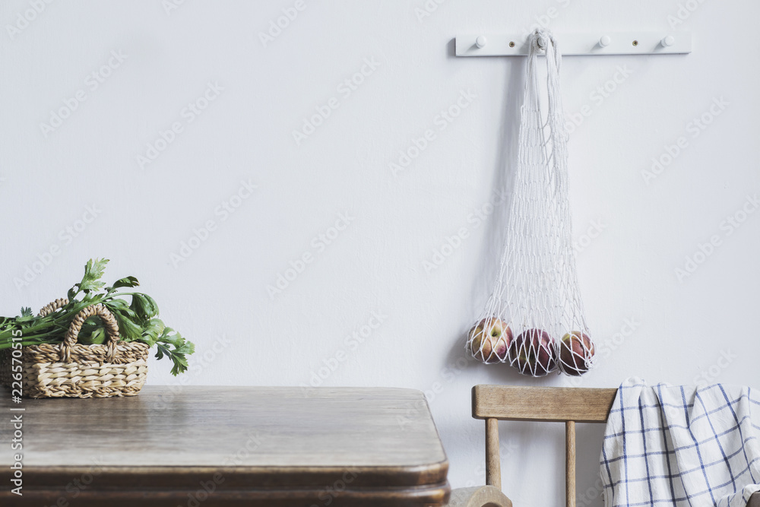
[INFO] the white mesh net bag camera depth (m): 1.4
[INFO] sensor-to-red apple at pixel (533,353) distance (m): 1.3
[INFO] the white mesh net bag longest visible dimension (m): 0.5
